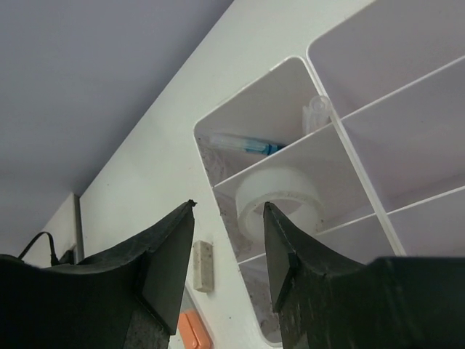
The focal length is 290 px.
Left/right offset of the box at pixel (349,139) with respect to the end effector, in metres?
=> right: 0.07
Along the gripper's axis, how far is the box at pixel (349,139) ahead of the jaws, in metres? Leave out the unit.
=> 0.03
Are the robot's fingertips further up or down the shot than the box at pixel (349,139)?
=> down
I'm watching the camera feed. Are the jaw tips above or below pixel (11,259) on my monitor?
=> above
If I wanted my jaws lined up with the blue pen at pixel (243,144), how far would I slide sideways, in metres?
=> right: 0.01
